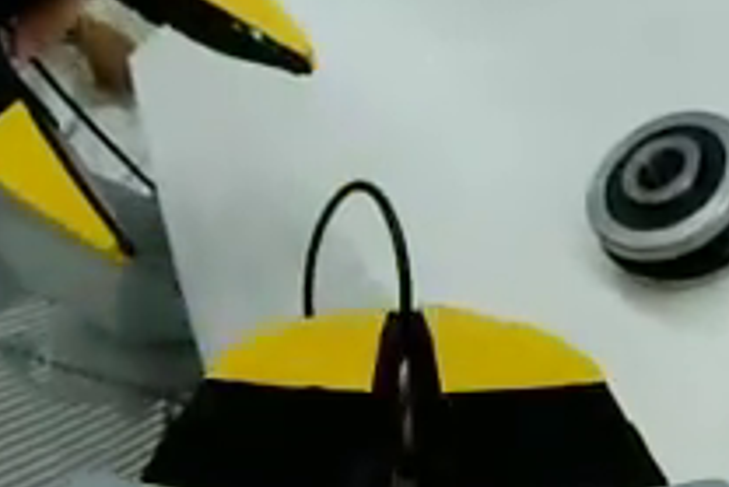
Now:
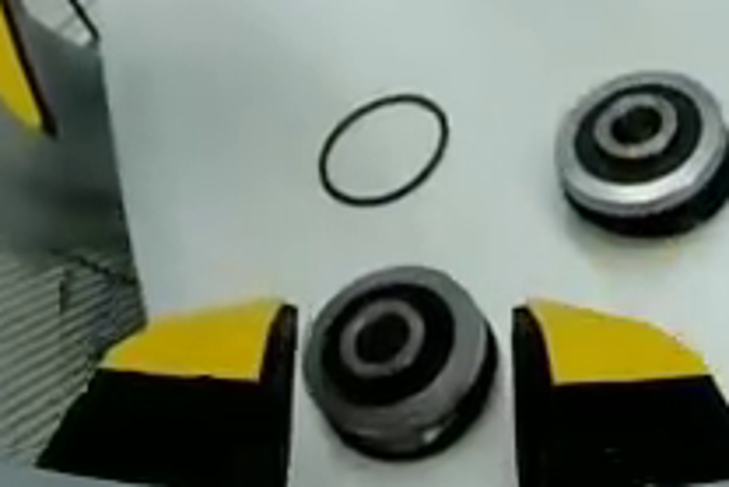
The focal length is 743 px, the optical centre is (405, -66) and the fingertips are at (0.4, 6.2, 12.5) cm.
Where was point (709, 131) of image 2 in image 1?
out of view
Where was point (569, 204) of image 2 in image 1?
[609, 258]
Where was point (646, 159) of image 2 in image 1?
[676, 200]
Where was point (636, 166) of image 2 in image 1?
[667, 209]
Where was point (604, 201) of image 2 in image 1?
[641, 248]
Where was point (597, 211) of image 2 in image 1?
[636, 260]
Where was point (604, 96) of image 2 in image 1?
[628, 147]
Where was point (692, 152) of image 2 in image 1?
[719, 183]
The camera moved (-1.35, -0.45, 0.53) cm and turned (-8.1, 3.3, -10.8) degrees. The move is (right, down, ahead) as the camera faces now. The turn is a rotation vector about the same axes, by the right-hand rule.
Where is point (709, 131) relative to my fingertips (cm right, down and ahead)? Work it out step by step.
Same point in image 1: out of view, so can't triangulate
Depth: about 15.6 cm
Right of the camera: about 7.0 cm
Down from the camera: about 4.5 cm
From the fingertips = (right, down, depth) - fingertips = (7.0, 4.5, 15.6) - (0.4, 6.2, 12.5) = (6.6, -1.7, 3.1) cm
Is that point where the fingertips would close? no
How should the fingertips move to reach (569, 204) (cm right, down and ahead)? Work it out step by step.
Same point in image 1: (609, 258)
Lens distortion: noticeable, but triangulation still works here
Without the rotation = (609, 258) rotated by (8.1, -3.3, 10.8) degrees = (504, 163)
Disparity in x = 504 - 569 = -65 px
Pixels from centre = 504 - 405 = 99 px
Depth = (focal length * move right - pixels from centre * move ahead) / disparity = (743 * (-1.35) - 99 * 0.53) / (-65) = (-1003.05 - 52.47) / (-65) = -1055.52 / (-65) = 16.2 cm
Right of the camera: about 3.8 cm
Down from the camera: about 6.3 cm
From the fingertips = (right, down, depth) - fingertips = (3.8, 6.3, 16.2) - (0.4, 6.2, 12.5) = (3.4, 0.1, 3.7) cm
Is that point where the fingertips would close? no
